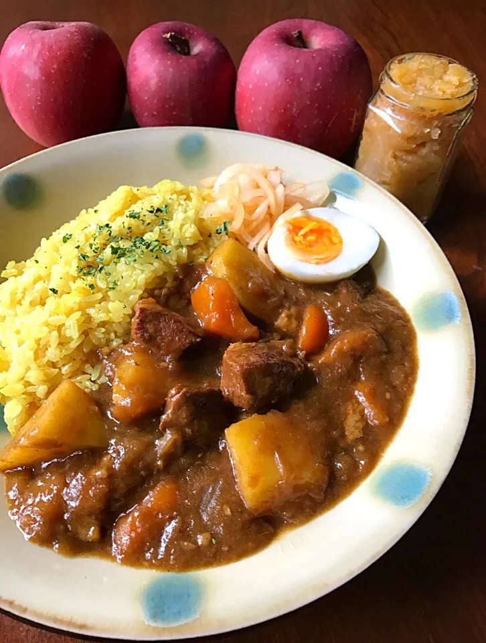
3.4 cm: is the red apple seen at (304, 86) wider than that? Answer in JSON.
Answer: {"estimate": true}
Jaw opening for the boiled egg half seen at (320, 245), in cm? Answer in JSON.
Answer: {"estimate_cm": 4.0}
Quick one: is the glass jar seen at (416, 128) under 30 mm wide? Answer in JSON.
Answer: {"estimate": false}
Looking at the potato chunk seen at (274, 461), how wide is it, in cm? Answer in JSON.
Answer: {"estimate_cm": 3.9}
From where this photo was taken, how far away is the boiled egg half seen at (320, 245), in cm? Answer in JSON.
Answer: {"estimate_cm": 42.1}
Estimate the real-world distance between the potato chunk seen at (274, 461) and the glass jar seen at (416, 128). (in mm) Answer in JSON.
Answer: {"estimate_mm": 194}
